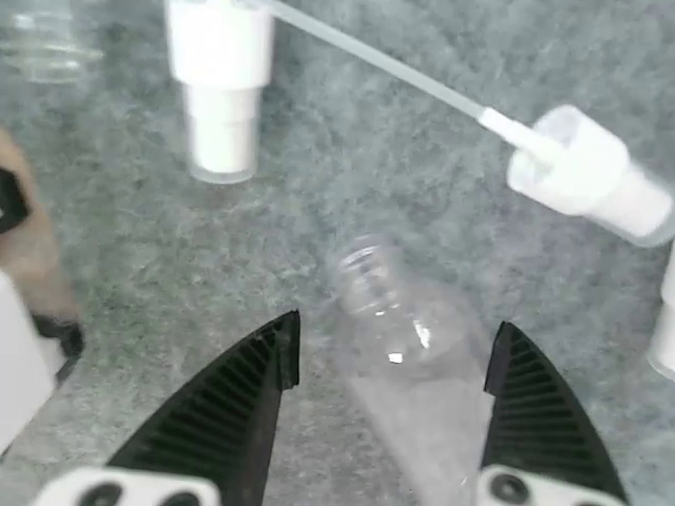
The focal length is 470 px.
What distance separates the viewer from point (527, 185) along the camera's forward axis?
0.406 ft

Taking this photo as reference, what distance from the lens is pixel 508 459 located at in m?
0.08

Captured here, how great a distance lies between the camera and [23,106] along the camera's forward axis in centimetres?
13.4

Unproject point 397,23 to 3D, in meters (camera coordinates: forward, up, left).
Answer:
(0.122, 0.059, -0.013)

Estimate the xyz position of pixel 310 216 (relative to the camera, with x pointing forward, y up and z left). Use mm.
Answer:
(145, 11, 11)

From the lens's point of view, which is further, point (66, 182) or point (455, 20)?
point (66, 182)

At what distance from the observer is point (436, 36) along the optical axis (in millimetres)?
124

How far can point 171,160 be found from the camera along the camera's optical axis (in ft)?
0.46

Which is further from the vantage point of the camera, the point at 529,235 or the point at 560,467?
the point at 529,235

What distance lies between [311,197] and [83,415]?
0.413ft

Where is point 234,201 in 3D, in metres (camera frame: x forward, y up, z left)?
(0.144, 0.016, 0.034)

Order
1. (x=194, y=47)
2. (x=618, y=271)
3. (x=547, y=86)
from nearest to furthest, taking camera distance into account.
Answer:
(x=194, y=47) → (x=547, y=86) → (x=618, y=271)

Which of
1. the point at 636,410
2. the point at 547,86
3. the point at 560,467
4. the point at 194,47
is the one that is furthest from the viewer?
the point at 636,410

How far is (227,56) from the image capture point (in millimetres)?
108

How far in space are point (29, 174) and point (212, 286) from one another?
0.06 m

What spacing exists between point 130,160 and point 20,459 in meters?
0.14

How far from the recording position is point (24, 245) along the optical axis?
153 millimetres

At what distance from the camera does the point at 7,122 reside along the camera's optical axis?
0.448 ft

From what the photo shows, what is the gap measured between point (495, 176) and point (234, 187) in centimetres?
7.7

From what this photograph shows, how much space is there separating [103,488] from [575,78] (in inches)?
5.48

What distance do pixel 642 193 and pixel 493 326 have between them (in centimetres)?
6.0

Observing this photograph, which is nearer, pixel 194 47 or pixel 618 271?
pixel 194 47

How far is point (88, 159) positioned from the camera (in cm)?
14.0
